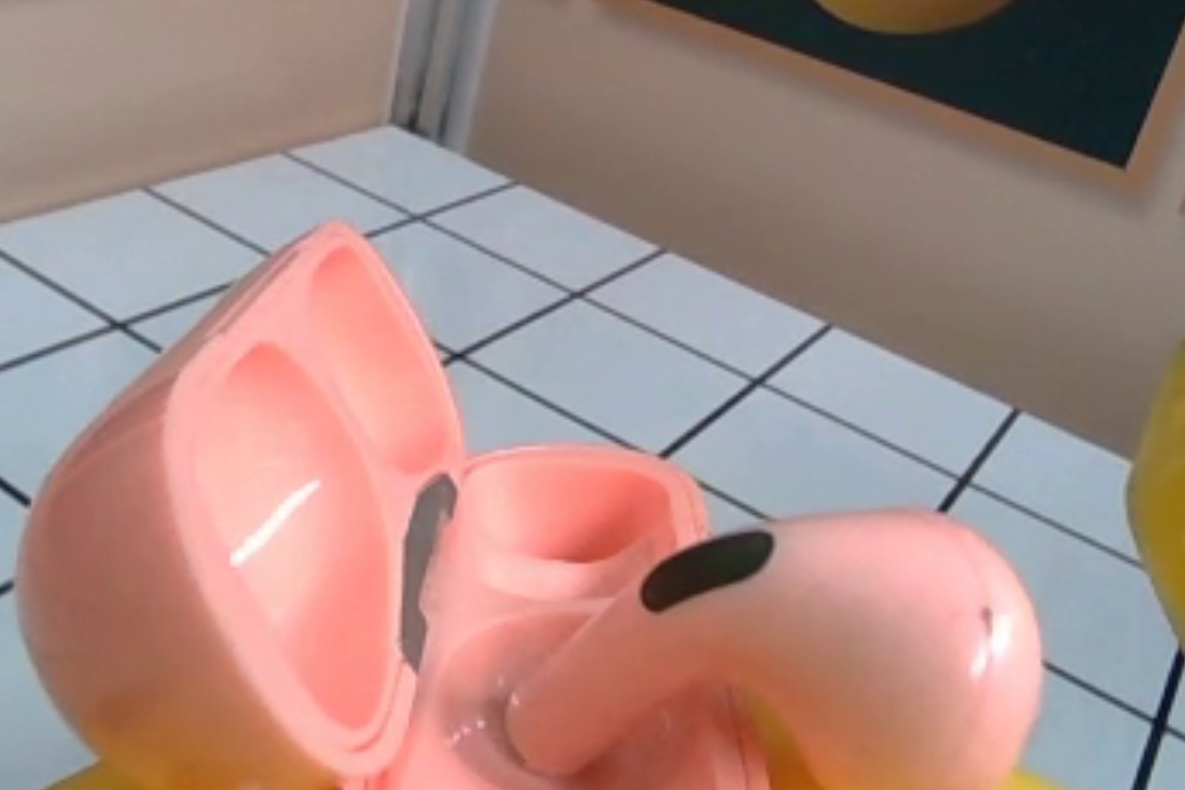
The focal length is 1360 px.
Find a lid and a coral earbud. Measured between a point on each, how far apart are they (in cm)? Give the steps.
Lid: at (214, 595), depth ≈ 5.8 cm
Coral earbud: at (884, 637), depth ≈ 6.4 cm
Offset in the image plane ≈ 3.0 cm
Depth offset = 6.4 − 5.8 = 0.6 cm
Total distance = √(offset in the image plane² + depth offset²) = √(3.0² + 0.6²) = 3.1 cm
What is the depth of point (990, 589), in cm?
6.5
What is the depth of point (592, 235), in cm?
74.3
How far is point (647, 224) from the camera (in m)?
0.831
